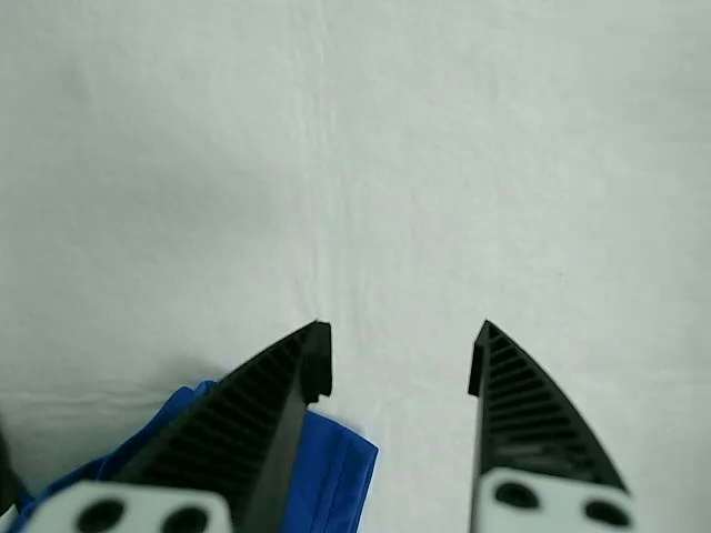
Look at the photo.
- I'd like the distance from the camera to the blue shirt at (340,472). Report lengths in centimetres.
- I'd say 22.3 centimetres.
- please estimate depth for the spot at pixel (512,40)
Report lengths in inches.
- That's 7.9 inches.
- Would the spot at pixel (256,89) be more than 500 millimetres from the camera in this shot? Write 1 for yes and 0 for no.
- 0
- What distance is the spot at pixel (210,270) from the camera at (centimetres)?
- Approximately 22.7 centimetres.
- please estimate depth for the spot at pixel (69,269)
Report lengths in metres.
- Around 0.235 metres.
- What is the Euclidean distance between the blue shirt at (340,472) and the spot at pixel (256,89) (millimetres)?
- Straight line: 171 millimetres.
